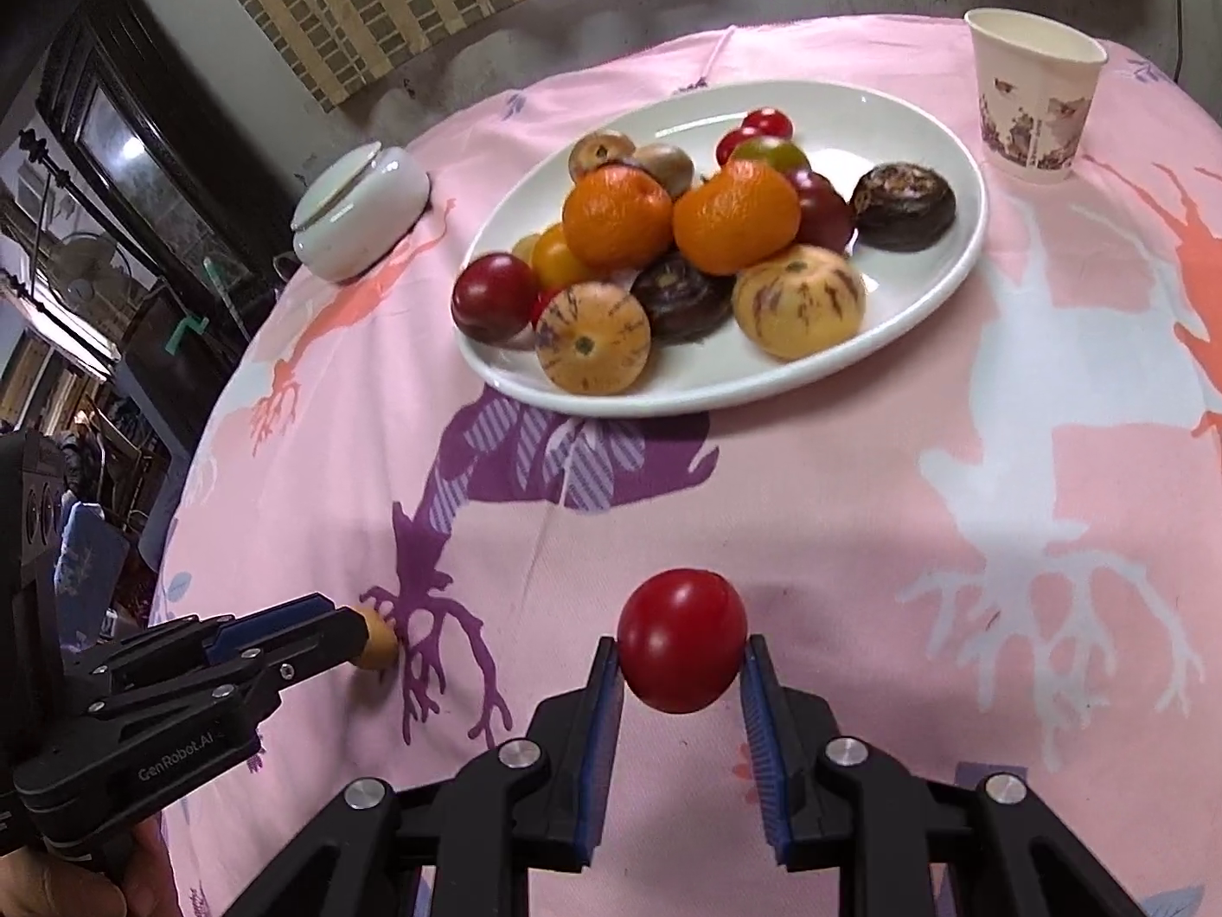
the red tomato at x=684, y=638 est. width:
28mm
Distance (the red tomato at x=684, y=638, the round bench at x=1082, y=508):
134mm
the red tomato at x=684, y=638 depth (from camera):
109mm
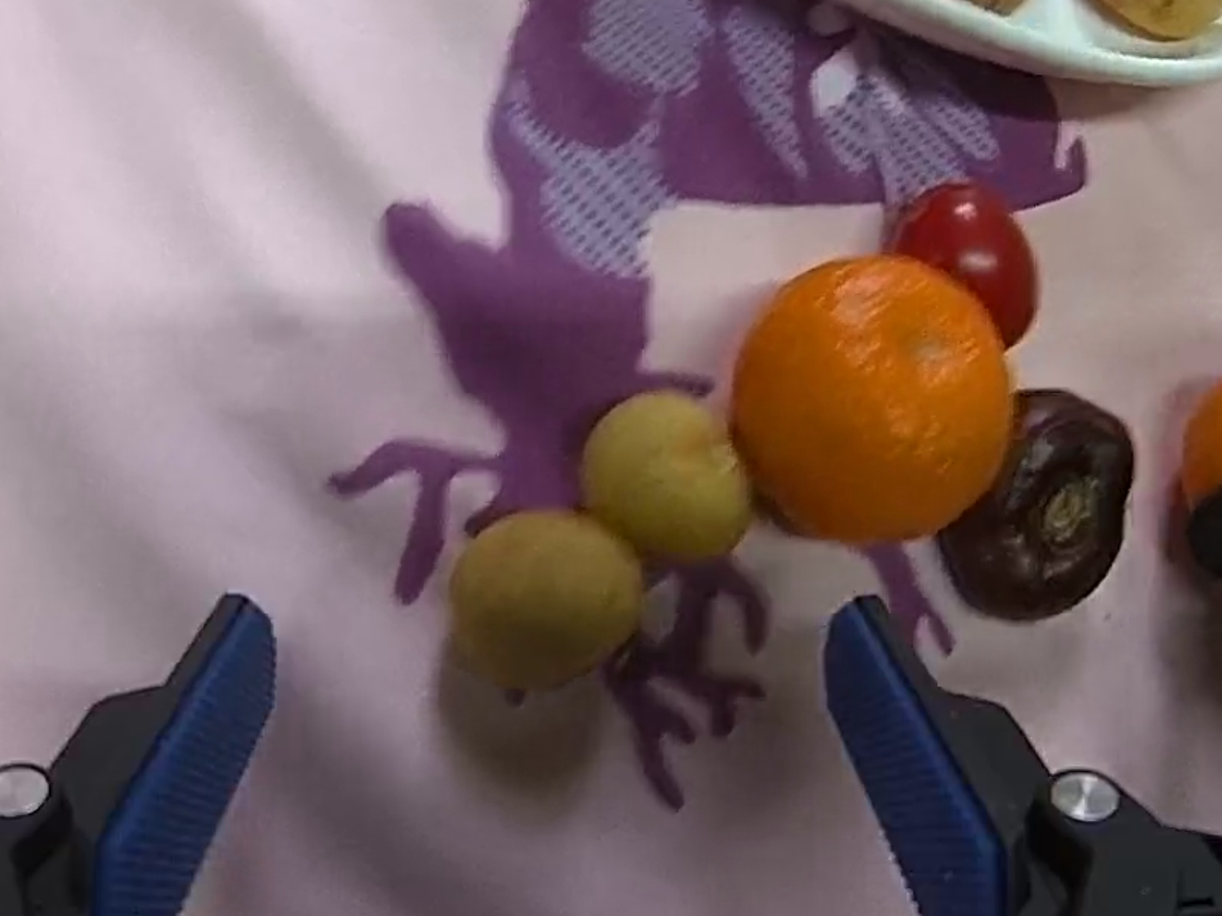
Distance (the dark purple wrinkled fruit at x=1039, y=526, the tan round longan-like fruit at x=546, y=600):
88mm
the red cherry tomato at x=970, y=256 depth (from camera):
155mm
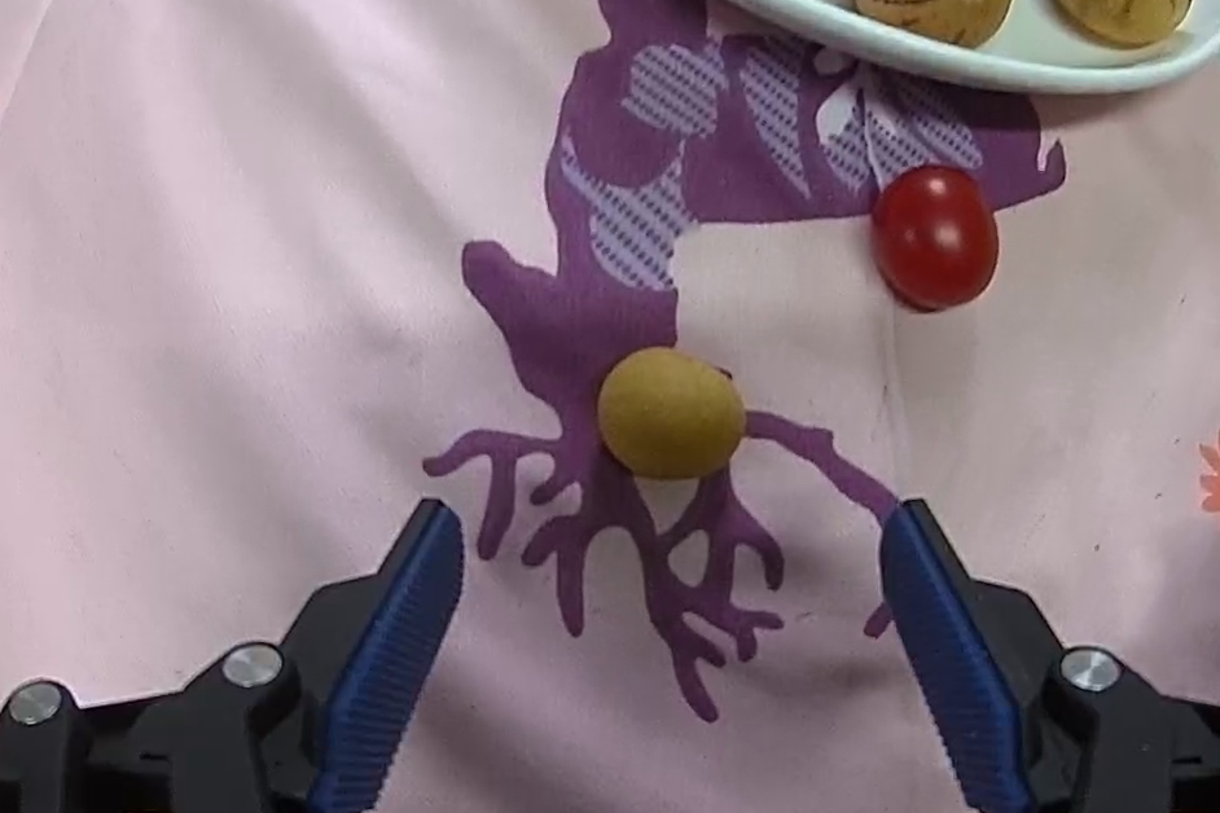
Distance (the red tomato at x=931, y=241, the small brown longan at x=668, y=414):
68mm
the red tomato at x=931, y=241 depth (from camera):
164mm
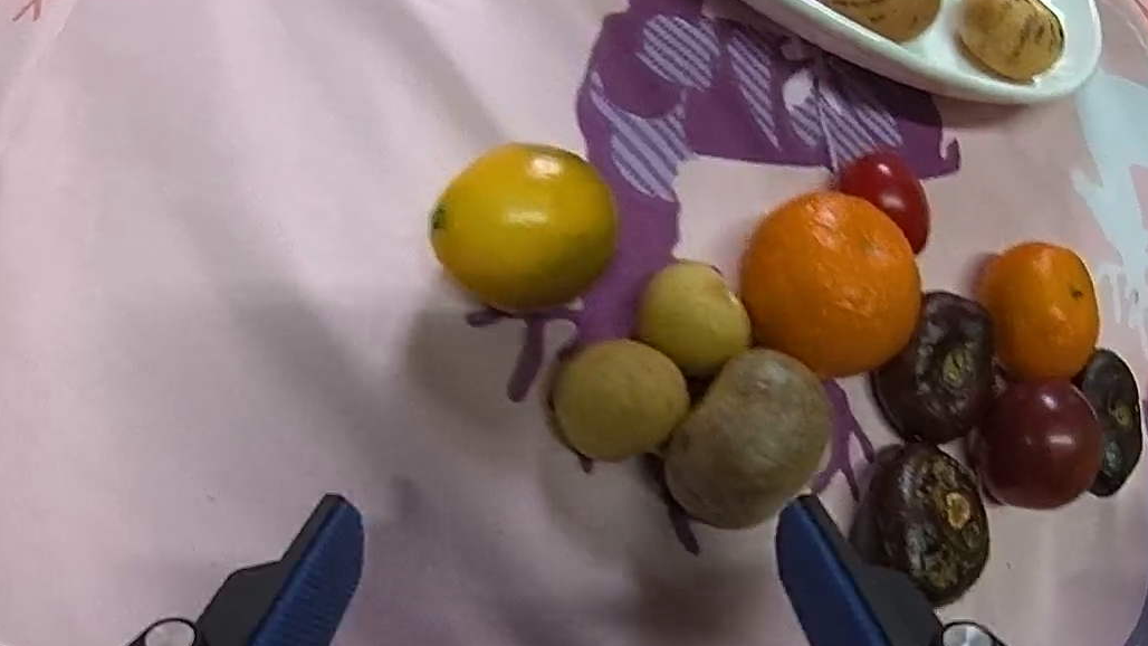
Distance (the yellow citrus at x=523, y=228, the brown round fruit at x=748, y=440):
64mm
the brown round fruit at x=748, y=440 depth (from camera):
137mm
